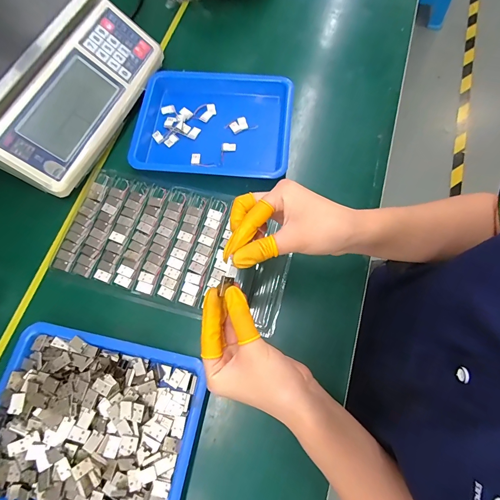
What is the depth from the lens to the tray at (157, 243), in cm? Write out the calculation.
Edge pixels: (77, 211), (287, 280)
Actual size across the view ≈ 28.3 cm
Size in pixels = √((287 - 77)² + (280 - 211)²) = 221 px
Focal length ≈ 310 px
Depth = focal length × actual size / size in pixels = 310 × 28.3 / 221 = 39.7 cm
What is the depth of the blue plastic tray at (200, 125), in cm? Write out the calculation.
Edge pixels: (137, 119), (290, 129)
Actual size across the view ≈ 22.0 cm
Size in pixels = √((290 - 137)² + (129 - 119)²) = 153 px
Depth = focal length × actual size / size in pixels = 310 × 22.0 / 153 = 44.6 cm
